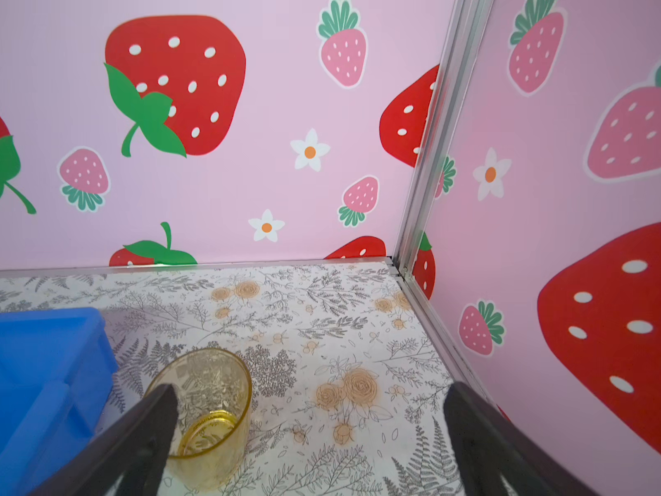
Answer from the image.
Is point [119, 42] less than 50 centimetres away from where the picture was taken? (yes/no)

Yes

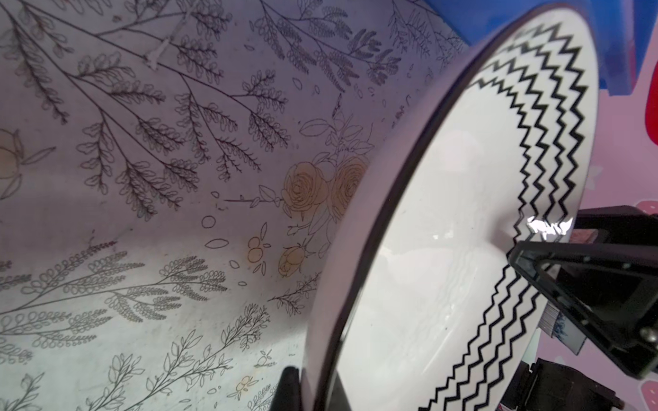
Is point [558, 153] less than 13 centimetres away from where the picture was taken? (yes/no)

No

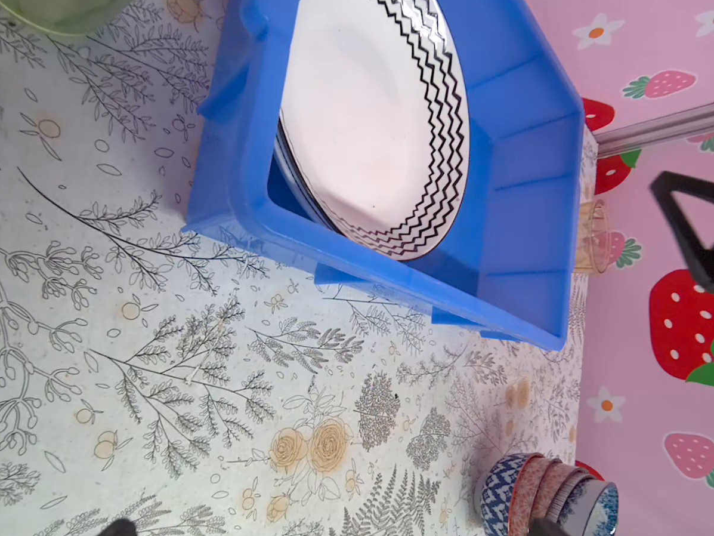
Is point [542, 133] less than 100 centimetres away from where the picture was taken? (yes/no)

Yes

